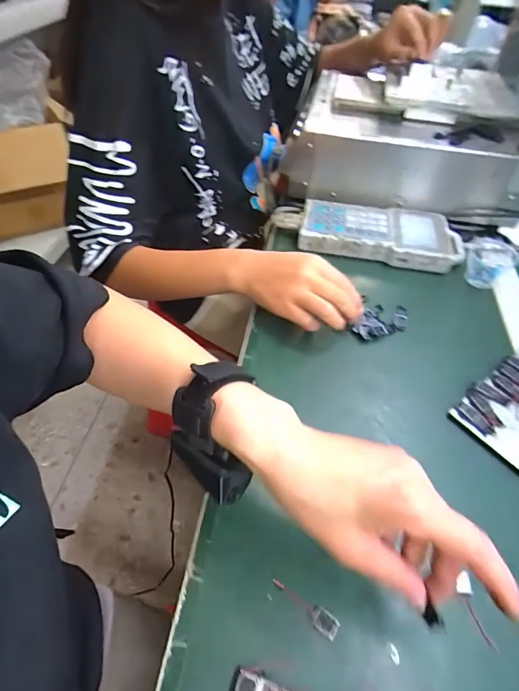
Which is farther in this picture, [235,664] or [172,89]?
[172,89]

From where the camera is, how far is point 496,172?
1.759ft

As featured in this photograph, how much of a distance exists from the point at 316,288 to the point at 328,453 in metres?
0.22

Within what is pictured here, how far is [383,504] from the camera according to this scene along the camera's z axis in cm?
20.5

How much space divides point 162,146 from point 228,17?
0.807 feet

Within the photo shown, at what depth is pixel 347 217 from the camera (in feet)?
1.82

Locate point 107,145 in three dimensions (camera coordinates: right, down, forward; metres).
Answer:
(-0.192, -0.253, 0.496)

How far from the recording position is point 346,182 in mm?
608

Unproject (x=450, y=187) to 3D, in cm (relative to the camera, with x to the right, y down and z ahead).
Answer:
(27.9, -23.0, 57.2)

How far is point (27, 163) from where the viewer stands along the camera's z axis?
113.0 cm

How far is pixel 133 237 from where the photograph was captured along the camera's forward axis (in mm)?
545

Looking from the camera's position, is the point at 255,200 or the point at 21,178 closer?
the point at 255,200

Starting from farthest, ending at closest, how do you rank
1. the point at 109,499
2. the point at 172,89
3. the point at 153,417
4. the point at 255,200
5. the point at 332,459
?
the point at 153,417, the point at 109,499, the point at 255,200, the point at 172,89, the point at 332,459

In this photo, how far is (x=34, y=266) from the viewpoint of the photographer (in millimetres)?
293

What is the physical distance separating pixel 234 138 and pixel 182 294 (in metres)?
0.35

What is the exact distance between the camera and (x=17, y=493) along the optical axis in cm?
24.5

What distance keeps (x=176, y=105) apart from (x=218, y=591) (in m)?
0.59

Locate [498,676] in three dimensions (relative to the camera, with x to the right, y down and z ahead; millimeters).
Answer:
(157, 217, 258)

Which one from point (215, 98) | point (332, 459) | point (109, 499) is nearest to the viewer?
point (332, 459)

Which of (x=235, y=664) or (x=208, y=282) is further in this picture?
(x=208, y=282)

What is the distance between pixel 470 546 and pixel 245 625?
16.3 cm

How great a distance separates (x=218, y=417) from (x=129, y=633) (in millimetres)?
269

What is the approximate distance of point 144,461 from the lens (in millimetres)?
1072
